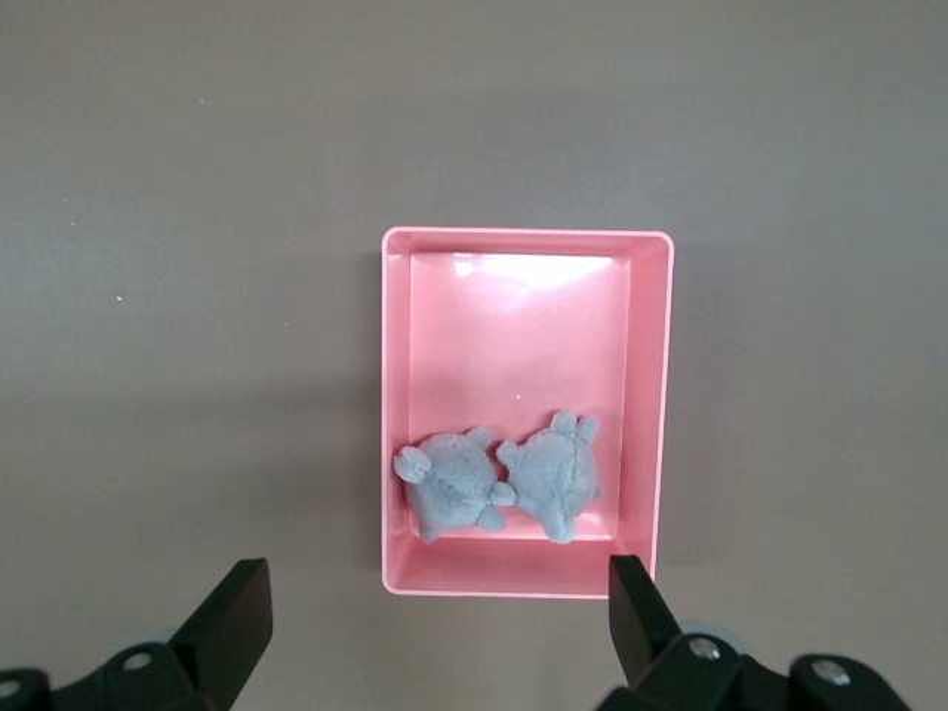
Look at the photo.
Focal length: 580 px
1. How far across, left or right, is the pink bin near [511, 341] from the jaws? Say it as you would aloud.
Right: five centimetres.
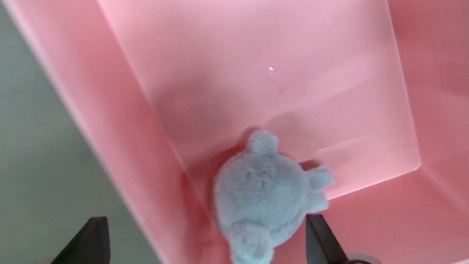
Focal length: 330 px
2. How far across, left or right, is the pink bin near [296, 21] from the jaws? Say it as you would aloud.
Right: seven centimetres.
